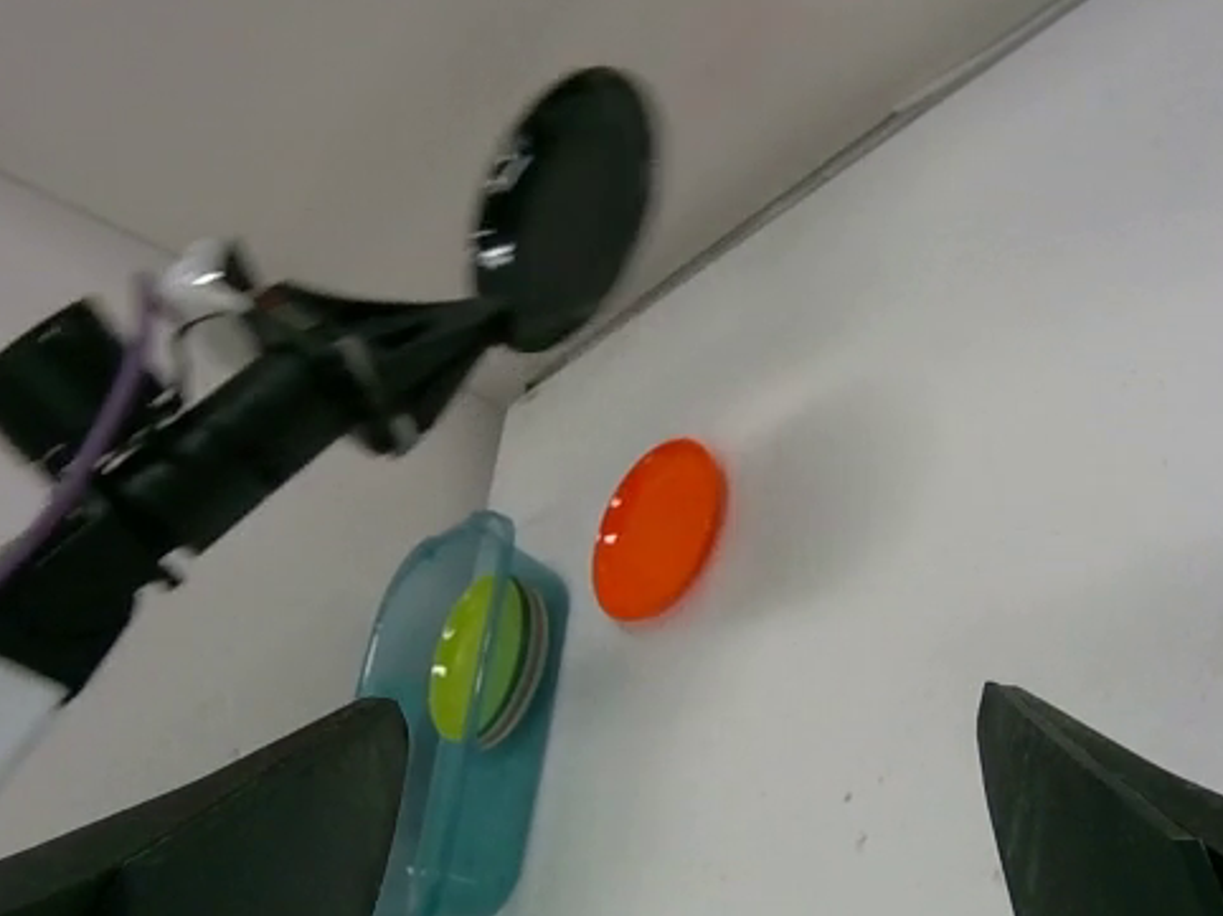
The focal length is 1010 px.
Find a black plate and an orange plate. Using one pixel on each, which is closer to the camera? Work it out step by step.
Black plate: at (572, 176), depth ≈ 50.9 cm
Orange plate: at (666, 511), depth ≈ 78.2 cm
Depths: 50.9 < 78.2
Closer: black plate
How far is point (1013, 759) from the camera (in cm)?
13.2
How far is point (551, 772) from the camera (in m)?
0.792
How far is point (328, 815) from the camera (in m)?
0.120
